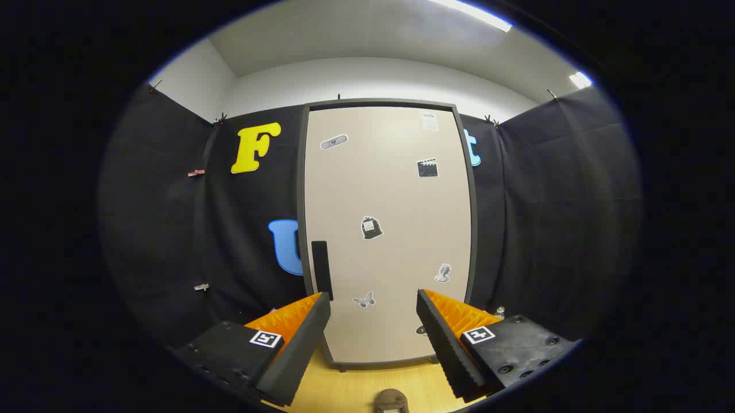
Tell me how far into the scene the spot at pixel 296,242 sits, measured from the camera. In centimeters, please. 76.0
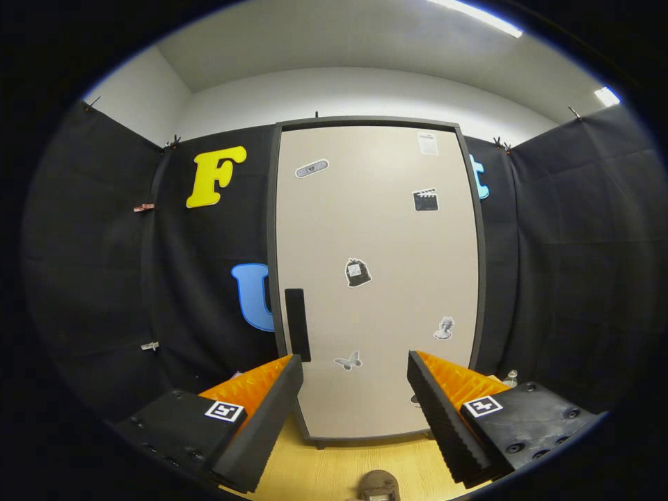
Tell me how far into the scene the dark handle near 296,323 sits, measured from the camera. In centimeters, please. 38.3
